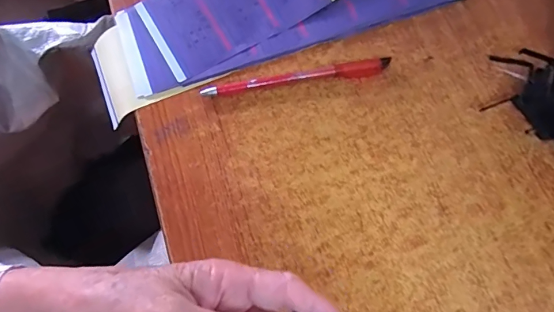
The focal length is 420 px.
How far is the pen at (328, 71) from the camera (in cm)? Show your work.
Edges: (199, 92), (388, 64)
Physical span across the view ≈ 17.6 cm
Span in pixels = sqrt((388 - 199)^2 + (92 - 64)^2) = 191 px
Depth = focal length * physical span / span in pixels = 420 * 17.6 / 191 = 38.7 cm
